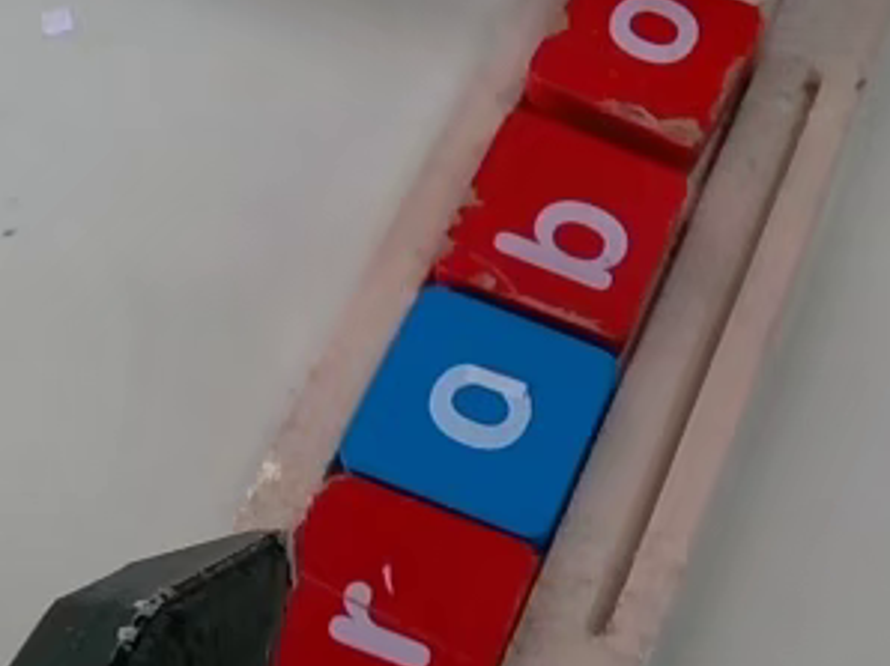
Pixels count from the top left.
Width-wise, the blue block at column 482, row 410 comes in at three centimetres.
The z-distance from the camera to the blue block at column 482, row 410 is sixteen centimetres.
